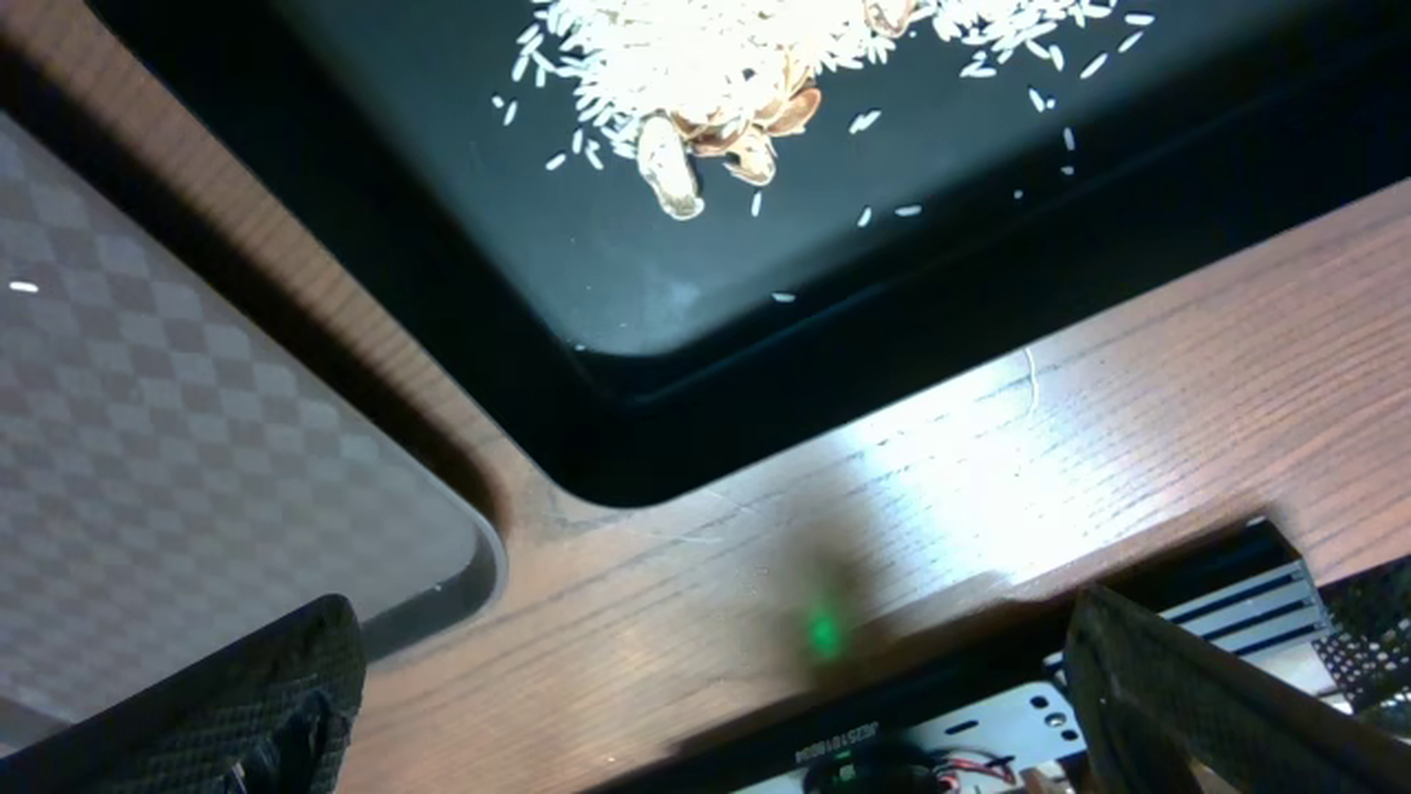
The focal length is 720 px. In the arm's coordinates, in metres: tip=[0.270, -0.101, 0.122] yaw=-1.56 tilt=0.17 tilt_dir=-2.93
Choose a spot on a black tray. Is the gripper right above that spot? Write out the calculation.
Black tray: at (1242, 122)
Going straight down, the gripper lands at: (686, 253)
Offset right in the image: about 0.141 m
Offset up in the image: about 0.038 m
Image right, in the arm's axes = (cos(yaw), sin(yaw)) = (cos(-1.56), sin(-1.56)) = (0.011, -1.000)
Image up, in the arm's axes = (-sin(yaw), cos(yaw)) = (1.000, 0.011)
Move = offset right * image right + offset up * image up = 0.141 * (0.011, -1.000) + 0.038 * (1.000, 0.011) = (0.040, -0.141) m
Target = tip + move = (0.270, -0.101) + (0.040, -0.141) = (0.310, -0.242) m
Length of the move = sqrt(0.040^2 + (-0.141)^2) = 0.147 m
Lined up (within 0.02 m)? 0.147 >= 0.02, so no
